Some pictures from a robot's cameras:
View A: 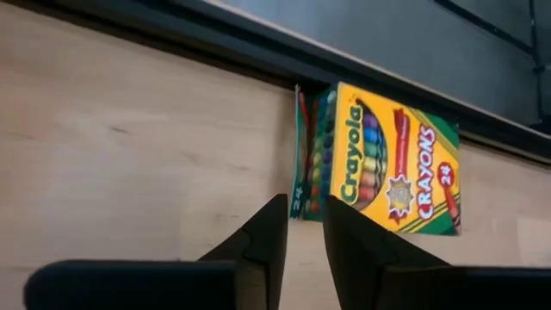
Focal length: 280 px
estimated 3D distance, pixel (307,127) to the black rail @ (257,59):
4.5 centimetres
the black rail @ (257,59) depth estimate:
13.7 centimetres
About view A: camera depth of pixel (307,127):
15.5 centimetres
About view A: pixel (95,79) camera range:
11.9 centimetres
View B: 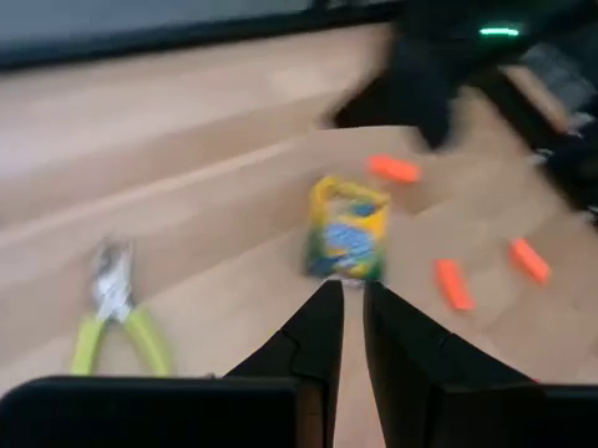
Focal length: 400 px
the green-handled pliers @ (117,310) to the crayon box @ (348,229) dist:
18.9 centimetres
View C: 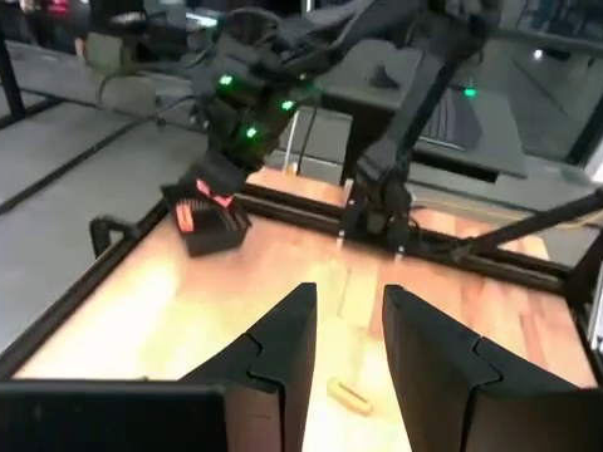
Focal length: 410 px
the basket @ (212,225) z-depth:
71.4 centimetres
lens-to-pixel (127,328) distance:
53.3 centimetres
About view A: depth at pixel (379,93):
16.9 centimetres
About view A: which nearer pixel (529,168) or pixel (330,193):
pixel (330,193)
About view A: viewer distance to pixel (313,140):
14.9 centimetres
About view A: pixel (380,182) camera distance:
14.3 centimetres
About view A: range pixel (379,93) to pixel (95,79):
14.9 centimetres
